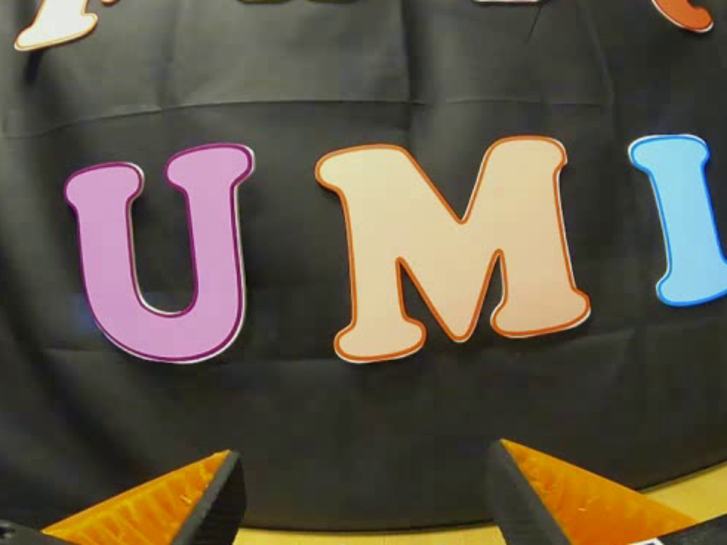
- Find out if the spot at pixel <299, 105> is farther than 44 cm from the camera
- yes
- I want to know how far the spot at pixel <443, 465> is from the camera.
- 63.0 cm
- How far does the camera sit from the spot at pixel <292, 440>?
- 62.0 cm
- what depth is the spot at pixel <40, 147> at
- 62.2 cm
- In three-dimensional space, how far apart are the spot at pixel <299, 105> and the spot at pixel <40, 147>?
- 44.2 cm
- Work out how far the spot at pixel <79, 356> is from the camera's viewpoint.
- 61.2 cm
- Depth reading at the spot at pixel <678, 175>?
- 70.2 cm
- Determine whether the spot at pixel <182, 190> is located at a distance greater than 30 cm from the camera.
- yes
